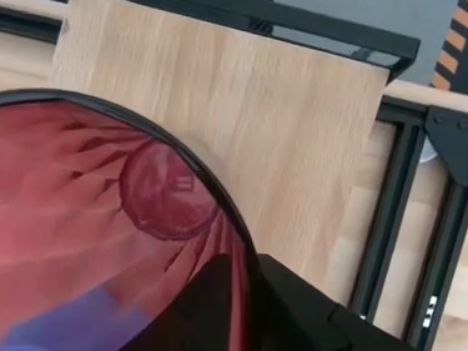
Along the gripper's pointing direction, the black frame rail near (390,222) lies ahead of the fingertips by 0.237 metres.
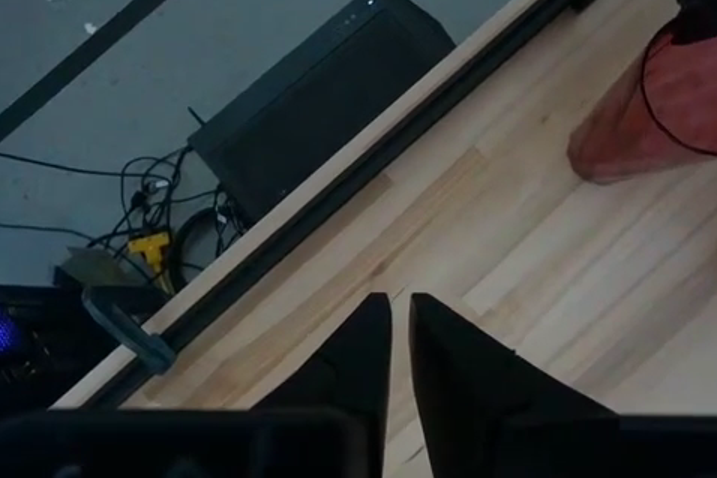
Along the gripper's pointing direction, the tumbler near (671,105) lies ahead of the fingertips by 0.194 metres.
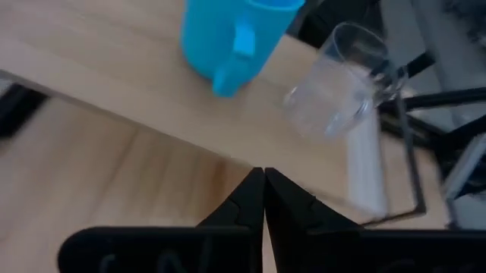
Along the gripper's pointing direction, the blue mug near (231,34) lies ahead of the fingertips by 0.088 metres.
